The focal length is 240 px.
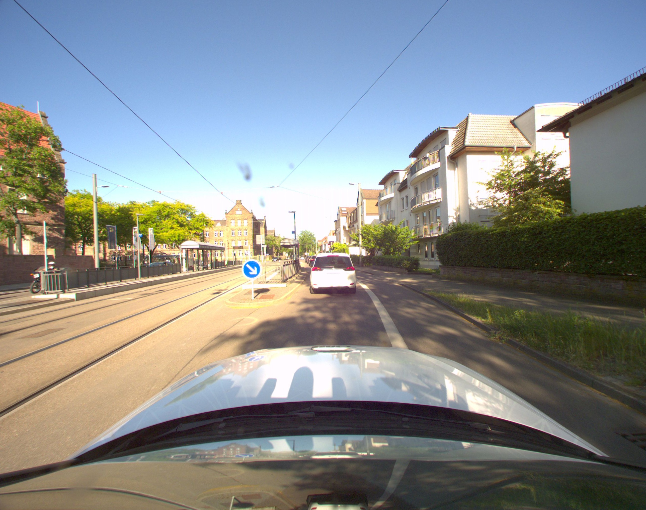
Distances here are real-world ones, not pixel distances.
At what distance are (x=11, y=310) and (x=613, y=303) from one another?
16.8 m

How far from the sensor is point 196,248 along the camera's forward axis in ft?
81.4

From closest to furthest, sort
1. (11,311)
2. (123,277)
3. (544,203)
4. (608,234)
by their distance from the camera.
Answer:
(608,234)
(11,311)
(544,203)
(123,277)

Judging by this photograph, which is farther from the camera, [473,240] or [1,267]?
[1,267]

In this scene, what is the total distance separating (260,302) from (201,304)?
2200 mm

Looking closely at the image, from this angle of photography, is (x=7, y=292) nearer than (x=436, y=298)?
No

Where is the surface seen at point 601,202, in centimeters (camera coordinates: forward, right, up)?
(989, 1123, 206)

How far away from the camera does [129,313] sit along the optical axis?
7.14 m

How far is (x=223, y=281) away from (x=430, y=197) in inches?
686

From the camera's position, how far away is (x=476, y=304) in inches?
247

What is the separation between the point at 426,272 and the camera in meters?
17.3

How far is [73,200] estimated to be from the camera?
43143mm

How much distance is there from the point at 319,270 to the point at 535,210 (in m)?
10.3

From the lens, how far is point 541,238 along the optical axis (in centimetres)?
728

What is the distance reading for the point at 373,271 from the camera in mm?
20367

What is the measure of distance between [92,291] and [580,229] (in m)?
17.6

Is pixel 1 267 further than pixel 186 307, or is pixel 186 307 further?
pixel 1 267

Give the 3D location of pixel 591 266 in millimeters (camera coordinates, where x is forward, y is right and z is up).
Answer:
(6196, 6765, -315)

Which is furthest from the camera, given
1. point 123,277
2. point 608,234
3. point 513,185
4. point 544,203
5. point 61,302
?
point 123,277

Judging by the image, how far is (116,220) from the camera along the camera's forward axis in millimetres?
44559

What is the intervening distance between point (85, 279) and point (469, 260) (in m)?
18.7

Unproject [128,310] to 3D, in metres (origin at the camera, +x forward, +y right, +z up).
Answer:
(7.62, -6.26, -1.77)

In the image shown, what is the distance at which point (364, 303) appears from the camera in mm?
7613
